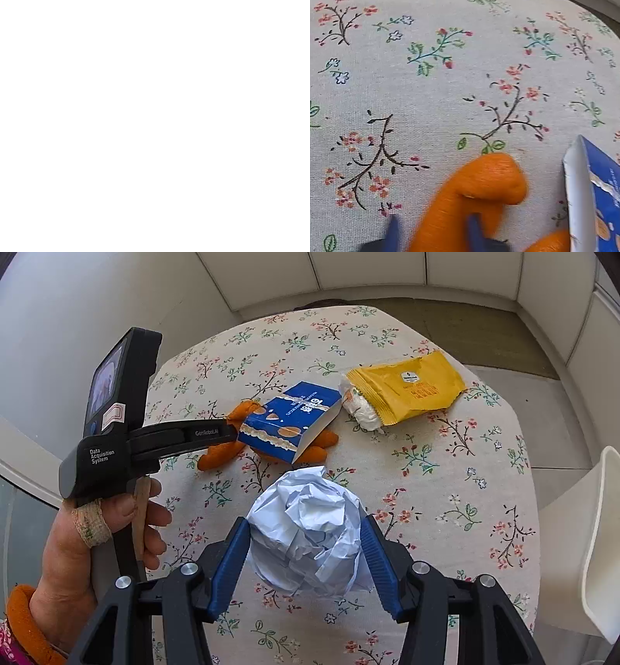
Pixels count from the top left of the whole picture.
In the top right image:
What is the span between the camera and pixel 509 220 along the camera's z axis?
0.447 ft

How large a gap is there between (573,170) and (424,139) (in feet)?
0.29

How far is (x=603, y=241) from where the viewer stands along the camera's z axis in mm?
91

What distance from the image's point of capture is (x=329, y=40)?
15.6 cm

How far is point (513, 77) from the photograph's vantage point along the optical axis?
17.6 cm

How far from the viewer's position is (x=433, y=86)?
0.512ft

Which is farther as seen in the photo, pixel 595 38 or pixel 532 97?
pixel 595 38

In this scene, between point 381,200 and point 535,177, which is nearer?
point 381,200

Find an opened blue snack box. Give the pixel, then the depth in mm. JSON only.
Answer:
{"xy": [606, 220], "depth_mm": 103}

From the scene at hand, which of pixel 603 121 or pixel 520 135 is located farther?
pixel 603 121

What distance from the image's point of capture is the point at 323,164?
0.12 metres

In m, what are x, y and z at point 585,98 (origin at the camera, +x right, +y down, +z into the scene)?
(0.097, -0.024, 0.189)

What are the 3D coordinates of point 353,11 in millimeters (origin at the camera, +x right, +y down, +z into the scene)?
(-81, -90, 170)

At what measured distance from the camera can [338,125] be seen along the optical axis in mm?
133

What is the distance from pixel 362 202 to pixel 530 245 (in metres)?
0.10

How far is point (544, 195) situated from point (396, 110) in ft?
0.33

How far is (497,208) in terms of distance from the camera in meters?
0.12

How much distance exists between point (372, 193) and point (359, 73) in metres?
0.07
